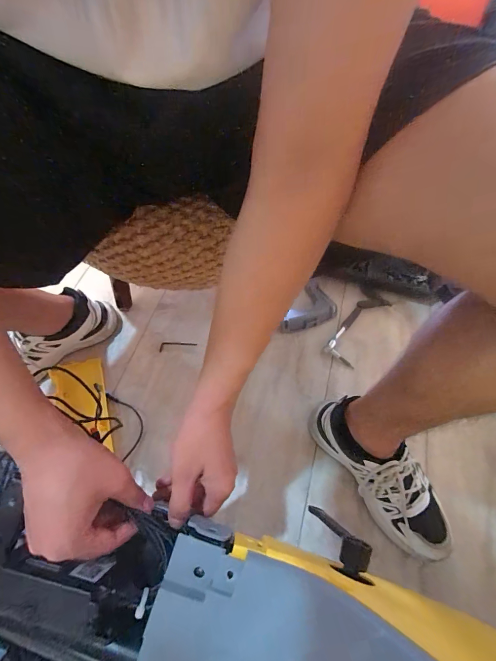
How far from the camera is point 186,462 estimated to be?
0.314 metres

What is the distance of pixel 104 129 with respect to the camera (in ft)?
1.162

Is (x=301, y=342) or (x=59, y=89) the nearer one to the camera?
(x=59, y=89)

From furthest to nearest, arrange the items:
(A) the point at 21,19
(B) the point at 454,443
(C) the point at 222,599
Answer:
(B) the point at 454,443 → (C) the point at 222,599 → (A) the point at 21,19

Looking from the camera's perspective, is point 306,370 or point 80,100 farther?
point 306,370

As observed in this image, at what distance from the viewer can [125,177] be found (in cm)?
38.2

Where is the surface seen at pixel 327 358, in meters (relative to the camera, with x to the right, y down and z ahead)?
(0.164, 0.058, 0.645)

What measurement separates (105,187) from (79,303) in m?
0.293

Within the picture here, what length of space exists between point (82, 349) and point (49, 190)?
1.158 feet

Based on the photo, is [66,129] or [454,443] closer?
[66,129]

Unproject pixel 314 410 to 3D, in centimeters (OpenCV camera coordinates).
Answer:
(12.8, 15.4, 61.0)

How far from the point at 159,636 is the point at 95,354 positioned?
19.53 inches

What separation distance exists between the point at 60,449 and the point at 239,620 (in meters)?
0.193

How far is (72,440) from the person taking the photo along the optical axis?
0.274 meters

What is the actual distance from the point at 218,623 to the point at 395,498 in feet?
1.076

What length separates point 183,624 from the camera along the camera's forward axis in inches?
9.89

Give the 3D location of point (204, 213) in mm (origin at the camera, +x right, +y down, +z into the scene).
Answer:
(-55, -148, 410)

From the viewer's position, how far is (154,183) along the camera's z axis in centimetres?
39.1

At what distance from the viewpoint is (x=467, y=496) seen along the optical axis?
558mm

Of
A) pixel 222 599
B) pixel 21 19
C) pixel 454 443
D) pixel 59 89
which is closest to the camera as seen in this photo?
pixel 21 19

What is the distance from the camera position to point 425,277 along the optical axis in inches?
28.43

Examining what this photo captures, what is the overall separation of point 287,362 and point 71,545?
484mm

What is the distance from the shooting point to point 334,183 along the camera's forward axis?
0.228 m
